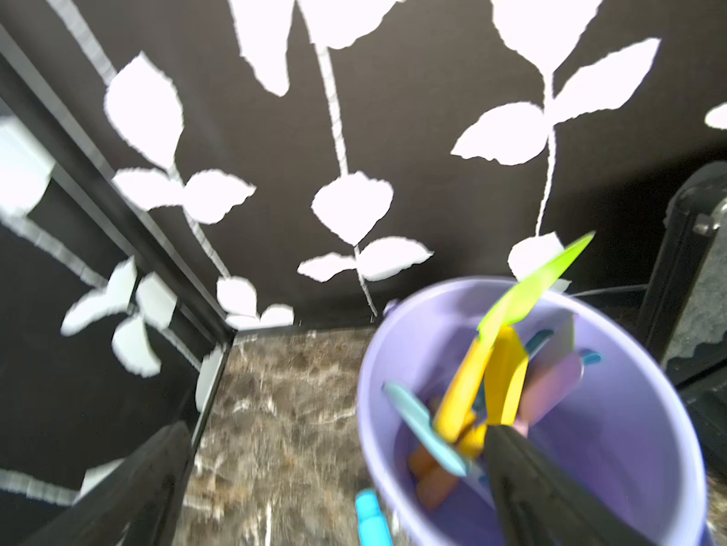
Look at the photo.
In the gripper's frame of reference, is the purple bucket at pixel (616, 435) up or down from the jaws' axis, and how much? down by 0.127 meters
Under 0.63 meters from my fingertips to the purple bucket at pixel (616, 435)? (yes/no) yes
